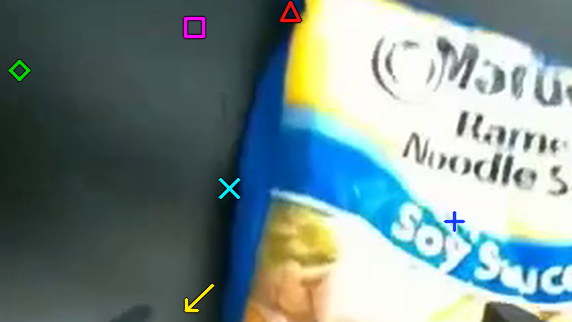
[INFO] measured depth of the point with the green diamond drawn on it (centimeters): 15.8
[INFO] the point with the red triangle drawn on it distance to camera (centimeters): 17.9
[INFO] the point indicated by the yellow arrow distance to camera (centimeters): 17.7
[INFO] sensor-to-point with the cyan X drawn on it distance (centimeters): 17.9
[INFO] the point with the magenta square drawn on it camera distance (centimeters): 17.2
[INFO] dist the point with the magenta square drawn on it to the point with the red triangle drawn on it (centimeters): 2.6
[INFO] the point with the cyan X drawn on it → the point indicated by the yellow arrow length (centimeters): 3.5
